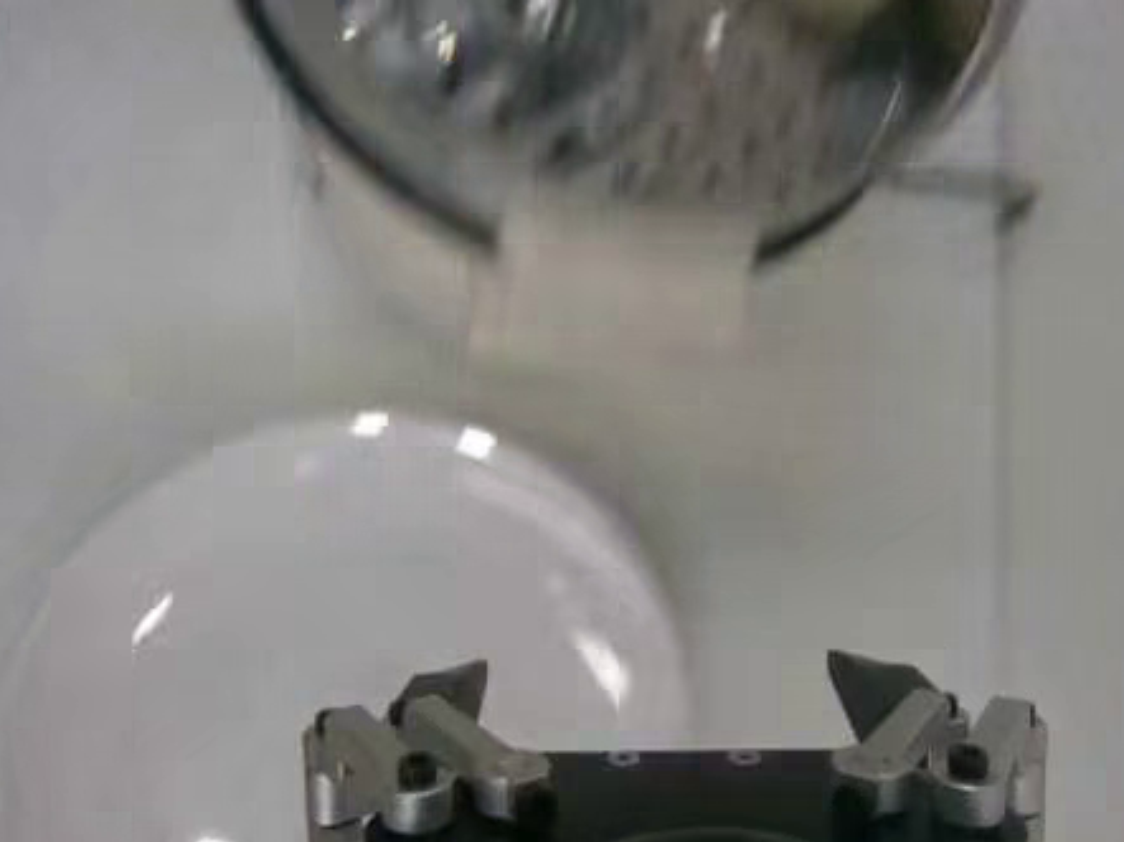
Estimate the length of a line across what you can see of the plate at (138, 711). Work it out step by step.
Physical span ≈ 28.8 cm
Opposite edges: (14, 796), (607, 519)
Span in pixels = √((607 − 14)² + (796 − 519)²) = 655 px
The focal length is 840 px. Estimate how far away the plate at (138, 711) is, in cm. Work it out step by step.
Distance = focal length × physical span ÷ span in pixels = 840 × 28.8 ÷ 655 = 36.9 cm
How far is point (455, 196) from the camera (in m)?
0.290
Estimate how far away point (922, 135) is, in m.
0.274
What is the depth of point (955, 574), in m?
0.505
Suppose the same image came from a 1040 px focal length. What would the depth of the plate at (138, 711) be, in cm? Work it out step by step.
Distance = focal length × physical span ÷ span in pixels = 1040 × 28.8 ÷ 655 = 45.7 cm
